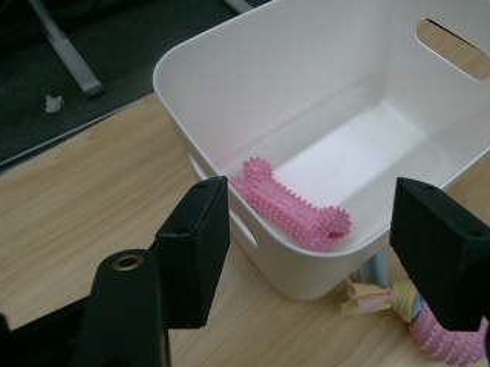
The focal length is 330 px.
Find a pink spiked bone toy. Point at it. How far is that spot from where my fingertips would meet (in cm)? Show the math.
Where the fingertips would meet: at (307, 205), depth ≈ 11.4 cm
Pink spiked bone toy: at (316, 225), depth ≈ 28.6 cm
Ahead = object depth - fingertip depth = 28.6 - 11.4 = 17.2 cm
Right of the fingertips ≈ 2.2 cm
Down from the fingertips ≈ 2.8 cm
Straight-line distance = √(ahead² + right² + down²) = √(17.2² + 2.2² + 2.8²) = 17.6 cm
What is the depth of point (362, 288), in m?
0.246
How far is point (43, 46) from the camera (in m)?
1.355
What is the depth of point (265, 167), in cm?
31.4
